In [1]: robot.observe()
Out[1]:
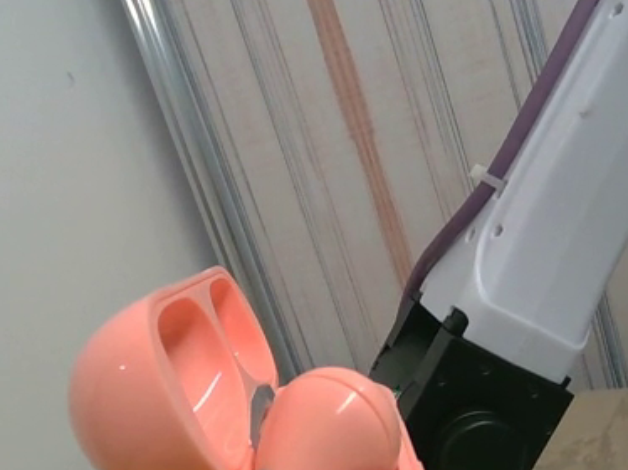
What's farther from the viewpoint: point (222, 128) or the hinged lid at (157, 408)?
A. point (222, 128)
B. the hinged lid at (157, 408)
A.
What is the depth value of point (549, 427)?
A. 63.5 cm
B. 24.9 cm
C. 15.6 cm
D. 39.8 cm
B.
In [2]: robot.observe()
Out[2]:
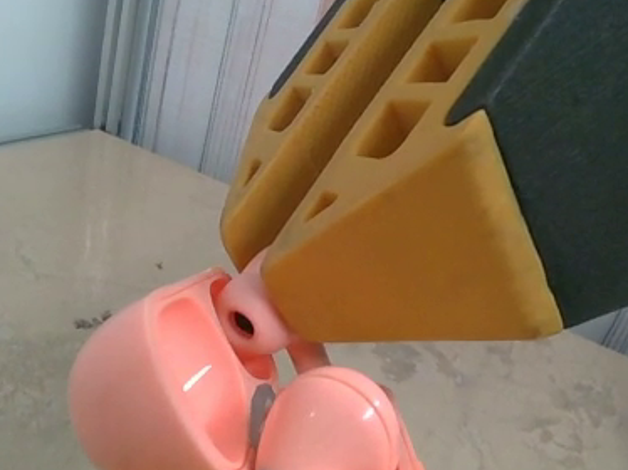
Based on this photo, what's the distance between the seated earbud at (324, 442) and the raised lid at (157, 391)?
1.7 cm.
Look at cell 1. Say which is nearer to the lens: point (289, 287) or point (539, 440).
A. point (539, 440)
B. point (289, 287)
A.
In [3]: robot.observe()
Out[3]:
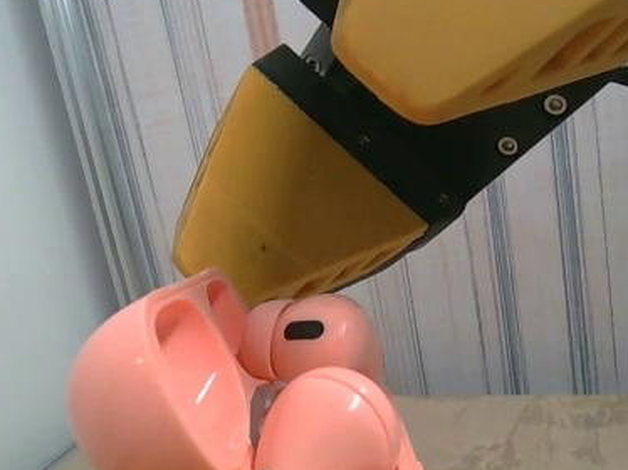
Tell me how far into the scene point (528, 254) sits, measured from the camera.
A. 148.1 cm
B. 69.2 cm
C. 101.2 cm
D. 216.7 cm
B.
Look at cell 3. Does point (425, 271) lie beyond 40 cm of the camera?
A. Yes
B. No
A.
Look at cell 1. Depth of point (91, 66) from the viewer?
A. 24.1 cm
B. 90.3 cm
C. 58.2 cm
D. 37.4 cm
B.
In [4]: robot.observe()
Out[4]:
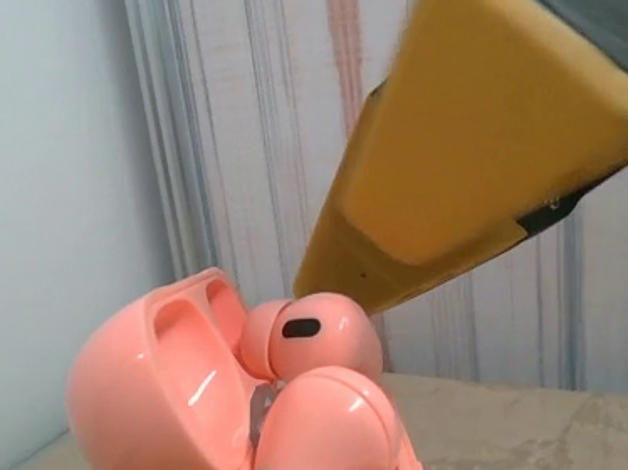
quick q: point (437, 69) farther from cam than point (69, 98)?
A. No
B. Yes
A.
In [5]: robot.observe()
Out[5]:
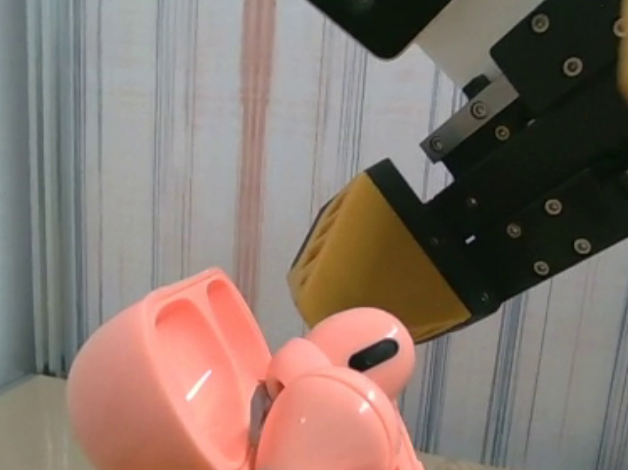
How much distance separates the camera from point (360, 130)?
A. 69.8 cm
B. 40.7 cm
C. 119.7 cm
A.
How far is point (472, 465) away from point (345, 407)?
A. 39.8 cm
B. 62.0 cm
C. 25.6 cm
B.
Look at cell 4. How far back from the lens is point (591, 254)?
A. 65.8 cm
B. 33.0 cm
A.
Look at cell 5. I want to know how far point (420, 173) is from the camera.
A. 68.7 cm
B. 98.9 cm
A.
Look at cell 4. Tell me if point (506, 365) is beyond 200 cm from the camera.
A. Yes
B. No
B.
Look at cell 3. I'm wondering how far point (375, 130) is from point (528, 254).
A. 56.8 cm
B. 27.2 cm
A.
